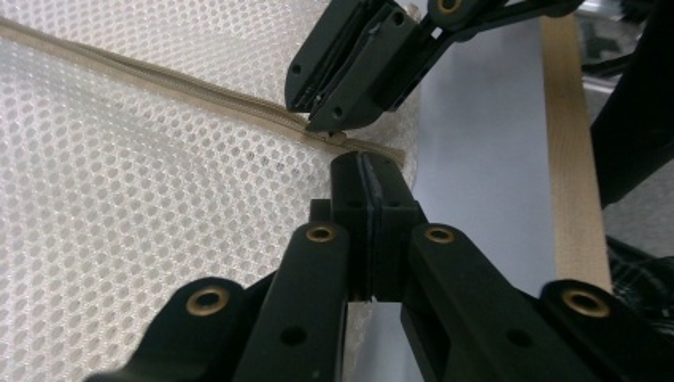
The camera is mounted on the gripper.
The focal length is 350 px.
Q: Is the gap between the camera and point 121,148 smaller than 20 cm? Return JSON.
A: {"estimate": true}
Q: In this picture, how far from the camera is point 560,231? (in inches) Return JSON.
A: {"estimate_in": 4.9}
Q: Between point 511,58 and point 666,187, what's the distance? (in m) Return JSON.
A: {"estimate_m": 0.921}
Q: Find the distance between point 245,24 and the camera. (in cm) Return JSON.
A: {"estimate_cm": 14.2}
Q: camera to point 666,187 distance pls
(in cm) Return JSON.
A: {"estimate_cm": 78.1}
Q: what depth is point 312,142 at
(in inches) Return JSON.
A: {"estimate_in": 4.4}
